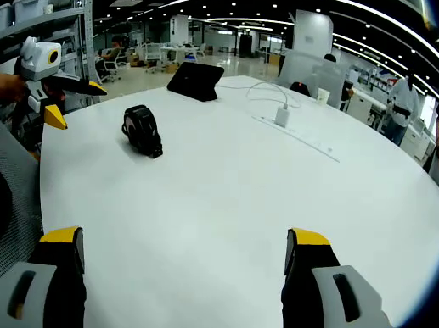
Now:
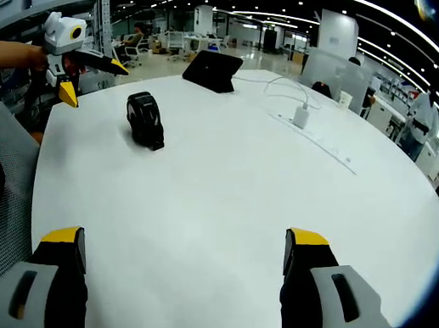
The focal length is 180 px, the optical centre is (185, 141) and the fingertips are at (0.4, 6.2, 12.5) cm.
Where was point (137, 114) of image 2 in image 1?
[137, 126]
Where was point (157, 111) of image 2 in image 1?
[154, 122]
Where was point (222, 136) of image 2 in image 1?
[213, 140]
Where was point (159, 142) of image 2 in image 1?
[158, 151]
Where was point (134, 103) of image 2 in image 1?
[133, 116]
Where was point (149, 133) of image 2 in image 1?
[148, 143]
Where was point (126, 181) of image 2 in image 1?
[126, 190]
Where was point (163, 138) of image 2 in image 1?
[161, 146]
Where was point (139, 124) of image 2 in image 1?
[138, 135]
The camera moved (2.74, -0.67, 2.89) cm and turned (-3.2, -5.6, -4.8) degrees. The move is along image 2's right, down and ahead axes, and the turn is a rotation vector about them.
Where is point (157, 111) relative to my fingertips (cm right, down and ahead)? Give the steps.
Match in image 1: (154, 122)
Lens distortion: small
Without the rotation = (154, 122) rotated by (3.2, 5.6, 4.8) degrees = (174, 110)
Disparity in x = 174 − 157 = 17 px
Pixels from centre = 174 − 185 = -11 px
Depth = (focal length × move right − pixels from centre × move ahead) ÷ disparity = (180 × 2.74 − (-11) × 2.89) ÷ 17 = (493.2 − (-31.79)) ÷ 17 = 524.99 ÷ 17 = 30.9 cm
Right of the camera ≈ -4.9 cm
Down from the camera ≈ -5.3 cm
Offset = (right, down, depth) − fingertips = (-4.9, -5.3, 30.9) − (0.4, 6.2, 12.5) = (-5.3, -11.5, 18.4) cm
Would closing now pinch that exact spot? no
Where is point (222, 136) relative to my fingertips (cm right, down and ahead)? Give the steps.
Match in image 1: (213, 140)
Lens distortion: too large to triangulate
Estimated depth ≈ 36.5 cm
Right of the camera ≈ 7.7 cm
Down from the camera ≈ -1.2 cm
Offset = (right, down, depth) − fingertips = (7.7, -1.2, 36.5) − (0.4, 6.2, 12.5) = (7.3, -7.4, 24.0) cm
Would closing now pinch that exact spot? no
